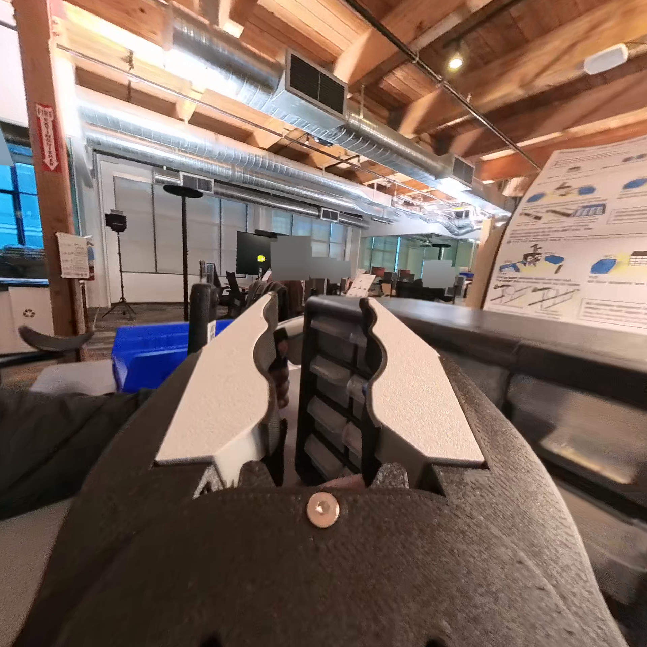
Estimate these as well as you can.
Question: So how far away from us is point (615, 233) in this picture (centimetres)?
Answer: roughly 41.4 centimetres

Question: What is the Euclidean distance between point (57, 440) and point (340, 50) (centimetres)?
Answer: roughly 405.3 centimetres

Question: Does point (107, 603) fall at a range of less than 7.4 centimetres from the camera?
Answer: yes

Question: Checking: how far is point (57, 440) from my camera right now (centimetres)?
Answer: roughly 27.3 centimetres

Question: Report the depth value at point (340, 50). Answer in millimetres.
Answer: roughly 2907 millimetres

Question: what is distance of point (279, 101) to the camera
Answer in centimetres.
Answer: roughly 243.8 centimetres

